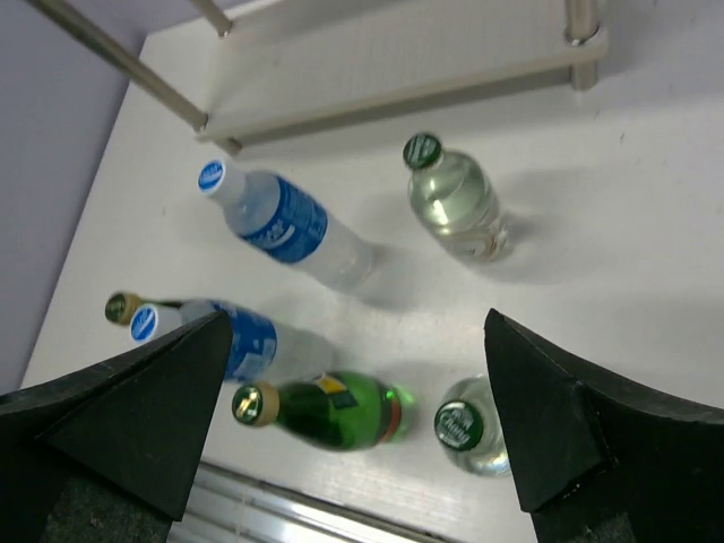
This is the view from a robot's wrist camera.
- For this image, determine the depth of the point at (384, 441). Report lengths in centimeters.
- ~39.5 cm
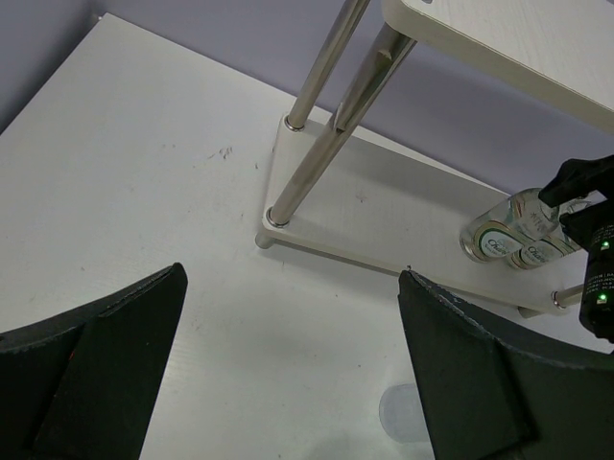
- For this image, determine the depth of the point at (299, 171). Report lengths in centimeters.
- ~37.0 cm
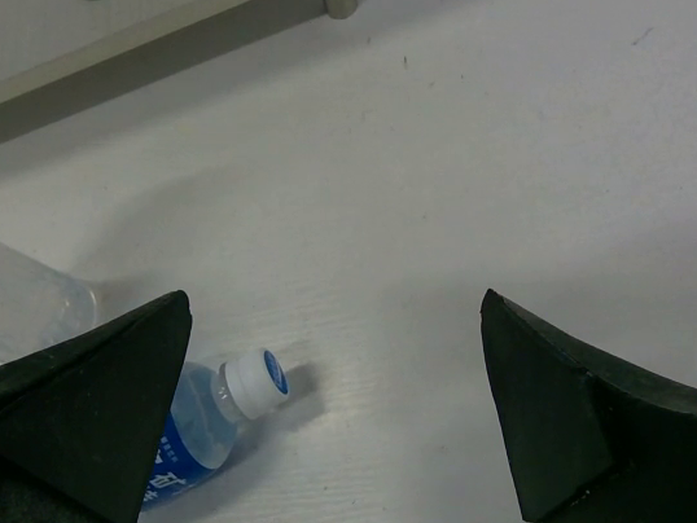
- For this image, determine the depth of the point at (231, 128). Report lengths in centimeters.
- ~36.7 cm
